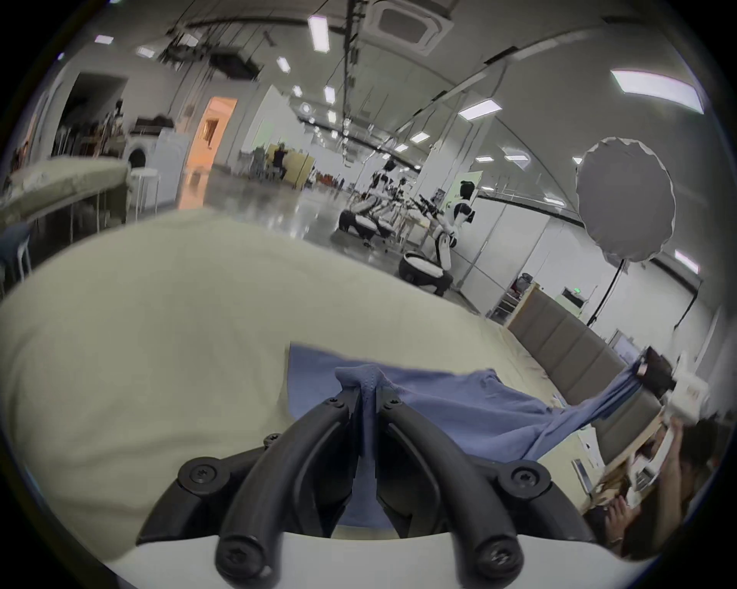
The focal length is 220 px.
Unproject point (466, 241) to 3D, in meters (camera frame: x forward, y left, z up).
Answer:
(3.810, -1.852, 1.027)

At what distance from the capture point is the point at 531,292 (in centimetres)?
117.6

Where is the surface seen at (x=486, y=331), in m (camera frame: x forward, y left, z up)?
(1.007, -0.606, -0.186)

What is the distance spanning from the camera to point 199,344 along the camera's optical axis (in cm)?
27.9

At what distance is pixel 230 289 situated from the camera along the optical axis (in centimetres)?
43.4

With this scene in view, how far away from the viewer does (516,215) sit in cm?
270.0

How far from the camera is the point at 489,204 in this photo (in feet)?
11.067

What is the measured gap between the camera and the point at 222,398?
229mm

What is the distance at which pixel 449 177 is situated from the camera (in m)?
5.335

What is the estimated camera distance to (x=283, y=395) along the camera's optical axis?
0.938 ft

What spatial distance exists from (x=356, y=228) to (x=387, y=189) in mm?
958

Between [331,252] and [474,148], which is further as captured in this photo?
[474,148]

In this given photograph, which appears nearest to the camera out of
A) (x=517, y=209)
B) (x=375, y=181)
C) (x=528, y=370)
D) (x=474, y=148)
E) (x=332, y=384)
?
(x=332, y=384)

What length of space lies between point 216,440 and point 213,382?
0.089 metres

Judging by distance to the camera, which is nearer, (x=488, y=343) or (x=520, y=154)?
(x=488, y=343)

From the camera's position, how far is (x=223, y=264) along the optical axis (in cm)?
50.2

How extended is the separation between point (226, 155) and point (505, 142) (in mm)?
9130

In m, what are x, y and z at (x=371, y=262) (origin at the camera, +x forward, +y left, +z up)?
(2.951, -0.042, 0.448)

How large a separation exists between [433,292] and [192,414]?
2.792 m

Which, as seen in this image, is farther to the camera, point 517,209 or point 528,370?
point 517,209

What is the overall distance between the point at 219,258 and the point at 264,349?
355 mm

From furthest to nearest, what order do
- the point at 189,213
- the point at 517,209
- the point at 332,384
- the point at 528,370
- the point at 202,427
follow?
1. the point at 517,209
2. the point at 528,370
3. the point at 189,213
4. the point at 332,384
5. the point at 202,427

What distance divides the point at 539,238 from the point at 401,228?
2.816 meters
